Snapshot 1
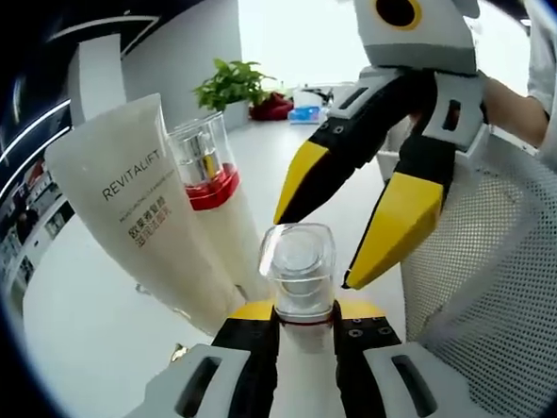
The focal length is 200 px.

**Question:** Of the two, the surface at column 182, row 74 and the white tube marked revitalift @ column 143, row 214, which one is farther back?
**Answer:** the surface at column 182, row 74

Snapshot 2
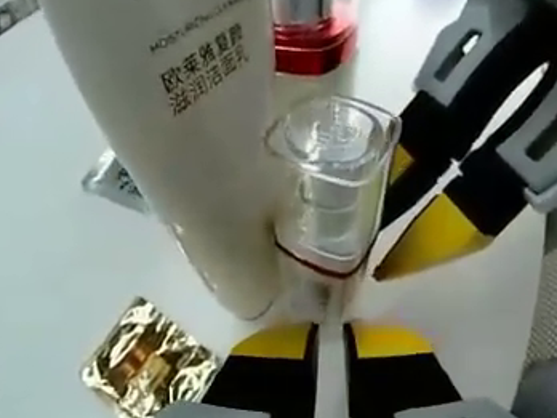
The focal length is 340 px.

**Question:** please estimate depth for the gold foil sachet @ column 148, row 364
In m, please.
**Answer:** 0.158 meters

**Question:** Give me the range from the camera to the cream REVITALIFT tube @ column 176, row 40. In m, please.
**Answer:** 0.050 meters

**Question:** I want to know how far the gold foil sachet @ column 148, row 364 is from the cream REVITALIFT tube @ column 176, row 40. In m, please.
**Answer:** 0.163 meters

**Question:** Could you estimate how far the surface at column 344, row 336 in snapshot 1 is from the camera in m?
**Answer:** 0.065 meters

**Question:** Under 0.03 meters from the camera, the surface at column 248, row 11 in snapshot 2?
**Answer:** no

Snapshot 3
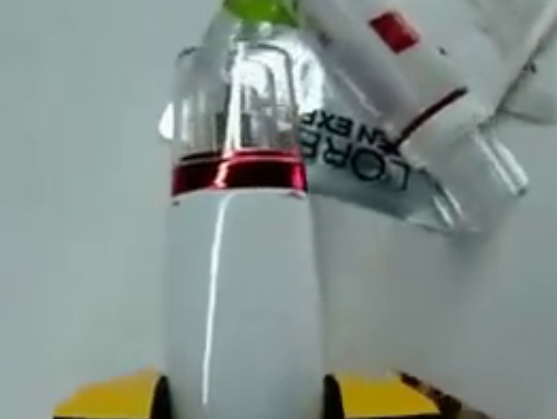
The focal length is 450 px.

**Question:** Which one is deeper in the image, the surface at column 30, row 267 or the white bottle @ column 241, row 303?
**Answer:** the surface at column 30, row 267

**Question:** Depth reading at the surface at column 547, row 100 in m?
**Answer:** 0.189 meters

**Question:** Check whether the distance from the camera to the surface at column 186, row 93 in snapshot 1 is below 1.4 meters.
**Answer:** no

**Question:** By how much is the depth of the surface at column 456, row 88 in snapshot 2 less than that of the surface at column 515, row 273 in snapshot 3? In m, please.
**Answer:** 0.055 meters

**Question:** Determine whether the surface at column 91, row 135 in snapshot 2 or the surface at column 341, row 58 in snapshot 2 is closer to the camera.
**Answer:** the surface at column 341, row 58 in snapshot 2

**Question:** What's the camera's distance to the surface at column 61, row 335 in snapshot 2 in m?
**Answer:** 0.166 meters

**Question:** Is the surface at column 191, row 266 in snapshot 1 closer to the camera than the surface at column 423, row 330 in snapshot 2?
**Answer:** yes

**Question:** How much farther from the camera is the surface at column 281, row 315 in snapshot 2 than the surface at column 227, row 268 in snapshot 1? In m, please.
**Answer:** 0.042 meters

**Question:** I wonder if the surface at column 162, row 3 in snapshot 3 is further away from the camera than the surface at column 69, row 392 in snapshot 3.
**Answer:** yes

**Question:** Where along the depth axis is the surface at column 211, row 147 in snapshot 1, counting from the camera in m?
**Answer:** 0.108 meters

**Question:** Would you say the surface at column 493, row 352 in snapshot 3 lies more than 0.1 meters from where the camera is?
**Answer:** yes

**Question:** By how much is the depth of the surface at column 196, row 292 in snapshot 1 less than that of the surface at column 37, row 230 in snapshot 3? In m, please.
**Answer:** 0.053 meters

